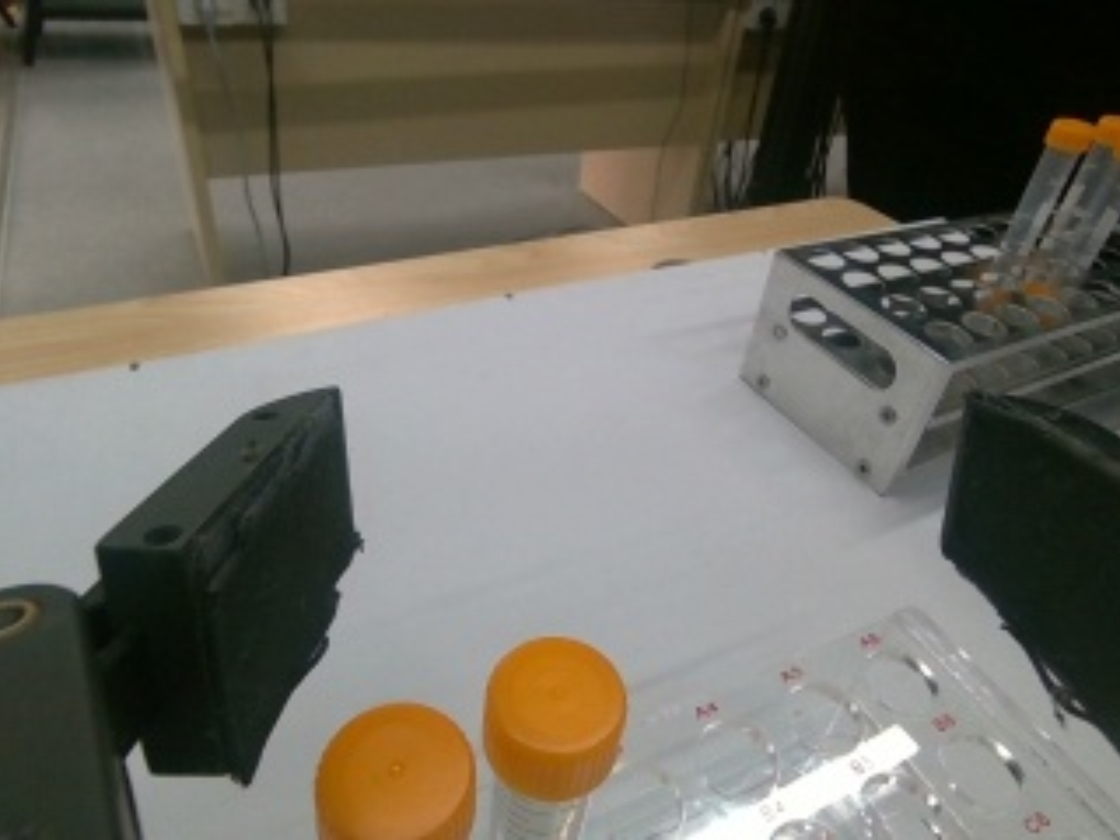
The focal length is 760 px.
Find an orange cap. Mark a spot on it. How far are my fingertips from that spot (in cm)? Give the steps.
Where the fingertips would meet: at (636, 433), depth ≈ 11.2 cm
Orange cap: at (397, 771), depth ≈ 9.8 cm
Forward = object depth − fingertip depth = 9.8 − 11.2 = -1.4 cm
Right of the fingertips ≈ -3.2 cm
Down from the fingertips ≈ 4.4 cm
Straight-line distance = √(forward² + right² + down²) = √((-1.4)² + (-3.2)² + 4.4²) = 5.6 cm
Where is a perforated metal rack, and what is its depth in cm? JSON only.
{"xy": [876, 341], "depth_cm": 32.1}
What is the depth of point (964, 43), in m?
1.233
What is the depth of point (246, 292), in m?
0.464
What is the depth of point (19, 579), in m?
0.258
